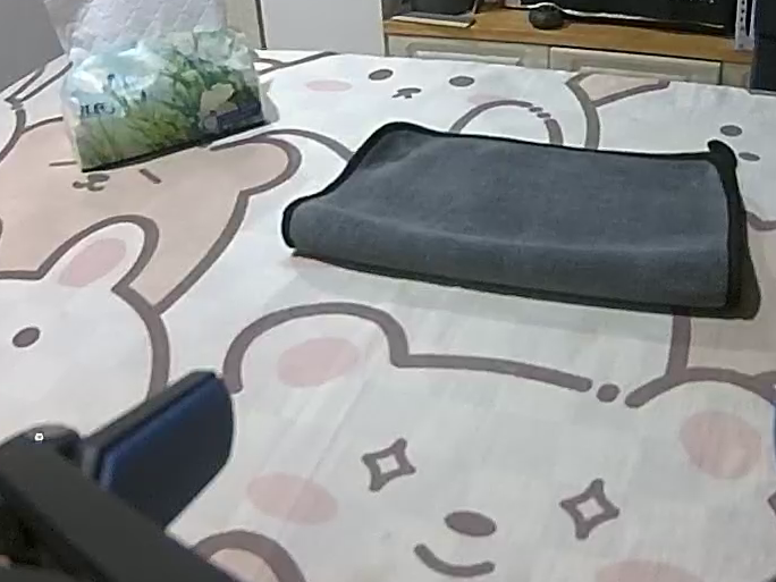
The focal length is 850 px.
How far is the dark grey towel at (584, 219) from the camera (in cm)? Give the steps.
True size ≈ 30.6 cm
Endpoints: (295, 201), (744, 229)
Size in pixels = √((744 - 295)² + (229 - 201)²) = 450 px
Distance = focal length · true size / size in pixels = 850 · 30.6 / 450 = 57.8 cm
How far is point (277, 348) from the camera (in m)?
0.48
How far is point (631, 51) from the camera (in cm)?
230.6
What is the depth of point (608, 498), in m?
0.38
